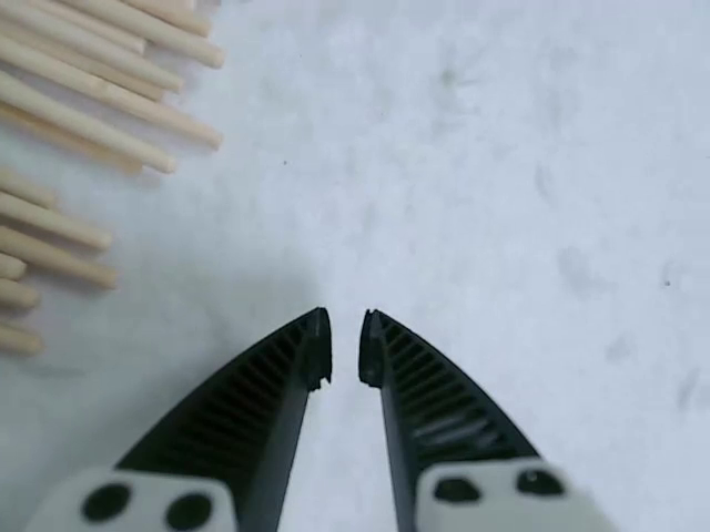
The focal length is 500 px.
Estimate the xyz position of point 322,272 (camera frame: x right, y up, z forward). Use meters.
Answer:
(-0.015, -0.002, 0.166)

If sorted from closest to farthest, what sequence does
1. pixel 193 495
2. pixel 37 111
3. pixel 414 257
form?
pixel 193 495 → pixel 37 111 → pixel 414 257

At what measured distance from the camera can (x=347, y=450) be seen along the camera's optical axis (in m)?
0.166

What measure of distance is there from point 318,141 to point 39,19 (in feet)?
0.270

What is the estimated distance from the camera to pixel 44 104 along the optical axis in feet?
0.419

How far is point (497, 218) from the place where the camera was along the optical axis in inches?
7.56

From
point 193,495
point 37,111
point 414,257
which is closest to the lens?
point 193,495

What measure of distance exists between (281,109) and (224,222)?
0.042 m

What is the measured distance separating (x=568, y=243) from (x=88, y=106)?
0.572ft

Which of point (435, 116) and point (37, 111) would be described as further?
point (435, 116)

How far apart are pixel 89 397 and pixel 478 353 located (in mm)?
128

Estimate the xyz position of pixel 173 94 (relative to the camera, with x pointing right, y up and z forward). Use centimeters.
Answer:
(-6.0, 5.3, 15.6)

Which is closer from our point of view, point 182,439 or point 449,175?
point 182,439

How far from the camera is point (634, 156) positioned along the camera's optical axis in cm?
21.5

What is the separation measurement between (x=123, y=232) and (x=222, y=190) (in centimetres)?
3.1

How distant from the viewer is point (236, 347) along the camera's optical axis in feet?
0.510

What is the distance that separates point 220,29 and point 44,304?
0.097m

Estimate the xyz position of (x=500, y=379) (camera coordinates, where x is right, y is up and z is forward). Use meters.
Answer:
(0.051, -0.043, 0.190)

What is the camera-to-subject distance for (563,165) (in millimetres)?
203

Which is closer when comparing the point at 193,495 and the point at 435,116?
the point at 193,495

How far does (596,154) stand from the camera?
0.208m

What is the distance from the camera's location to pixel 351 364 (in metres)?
0.168

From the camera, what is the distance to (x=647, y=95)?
0.219 m
